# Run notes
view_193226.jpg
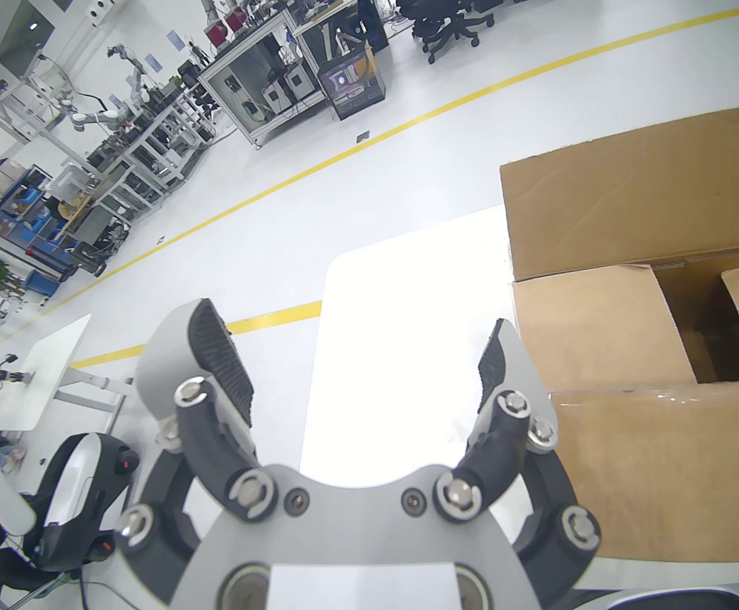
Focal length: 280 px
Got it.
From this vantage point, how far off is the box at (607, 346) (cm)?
Roughly 22.9 cm
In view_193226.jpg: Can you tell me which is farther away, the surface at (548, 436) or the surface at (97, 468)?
The surface at (97, 468)
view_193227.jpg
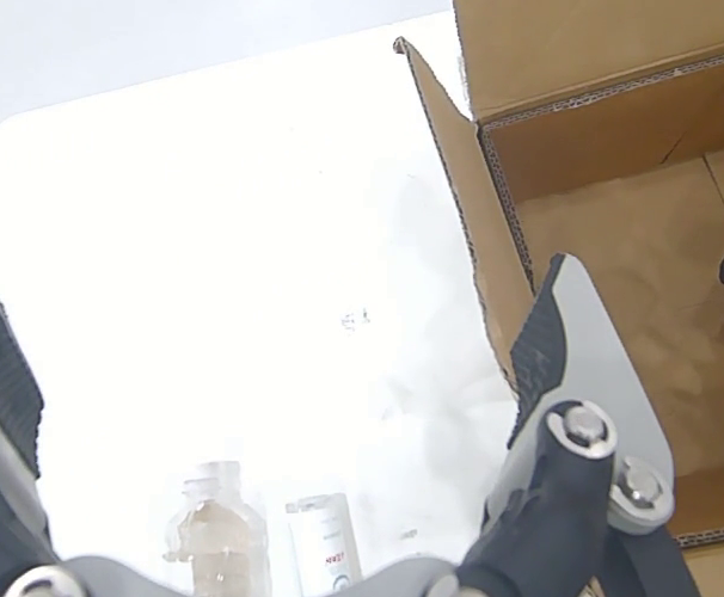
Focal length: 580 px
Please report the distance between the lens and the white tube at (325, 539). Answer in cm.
Roughly 43.3 cm
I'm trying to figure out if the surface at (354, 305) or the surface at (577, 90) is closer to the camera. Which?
The surface at (577, 90)
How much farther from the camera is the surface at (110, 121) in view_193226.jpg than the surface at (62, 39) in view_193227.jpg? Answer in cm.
204.7 cm
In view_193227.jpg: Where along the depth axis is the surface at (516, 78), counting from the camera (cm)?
Roughly 33.0 cm
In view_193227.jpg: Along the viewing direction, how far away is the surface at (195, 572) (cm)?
Roughly 47.1 cm
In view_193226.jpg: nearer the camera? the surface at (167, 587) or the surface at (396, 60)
The surface at (167, 587)
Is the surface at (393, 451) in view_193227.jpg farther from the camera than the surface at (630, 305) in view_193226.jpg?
Yes
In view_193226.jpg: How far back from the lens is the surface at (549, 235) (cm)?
Roughly 27.0 cm
